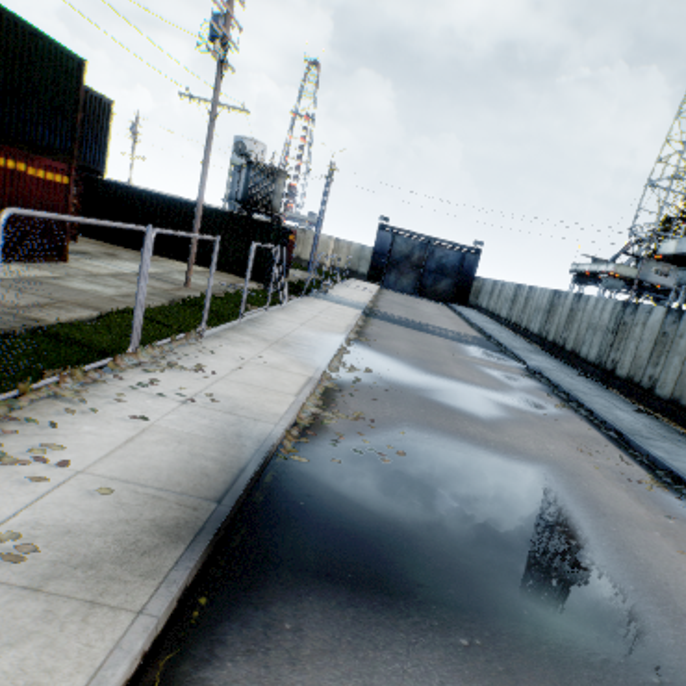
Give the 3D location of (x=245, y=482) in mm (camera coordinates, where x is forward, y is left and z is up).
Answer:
(6309, 1032, -1536)

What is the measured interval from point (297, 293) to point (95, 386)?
913 inches

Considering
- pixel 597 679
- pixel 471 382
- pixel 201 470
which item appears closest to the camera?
pixel 597 679

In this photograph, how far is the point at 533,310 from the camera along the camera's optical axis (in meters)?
39.0

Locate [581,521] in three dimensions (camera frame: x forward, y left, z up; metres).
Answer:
(7.90, -3.38, -2.55)

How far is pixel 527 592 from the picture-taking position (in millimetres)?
5574

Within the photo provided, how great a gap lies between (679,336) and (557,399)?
468 cm

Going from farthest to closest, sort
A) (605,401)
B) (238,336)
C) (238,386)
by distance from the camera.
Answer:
1. (605,401)
2. (238,336)
3. (238,386)

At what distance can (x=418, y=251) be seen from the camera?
211 ft

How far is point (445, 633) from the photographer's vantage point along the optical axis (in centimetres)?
461

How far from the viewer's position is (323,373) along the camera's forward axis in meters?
13.3

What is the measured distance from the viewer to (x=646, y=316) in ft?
71.5

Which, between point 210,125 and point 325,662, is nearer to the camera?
point 325,662

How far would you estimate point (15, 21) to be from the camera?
16.4 m

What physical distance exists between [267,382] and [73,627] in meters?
7.42

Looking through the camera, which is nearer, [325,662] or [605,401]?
[325,662]

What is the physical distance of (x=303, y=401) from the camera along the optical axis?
10299 millimetres

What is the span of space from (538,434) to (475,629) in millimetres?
8629

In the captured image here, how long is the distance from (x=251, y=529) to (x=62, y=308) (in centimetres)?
935

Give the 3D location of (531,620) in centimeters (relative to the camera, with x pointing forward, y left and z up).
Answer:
(507, -175, -257)

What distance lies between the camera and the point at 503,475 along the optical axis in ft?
30.3

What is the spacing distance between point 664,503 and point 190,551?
337 inches

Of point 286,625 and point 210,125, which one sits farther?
point 210,125
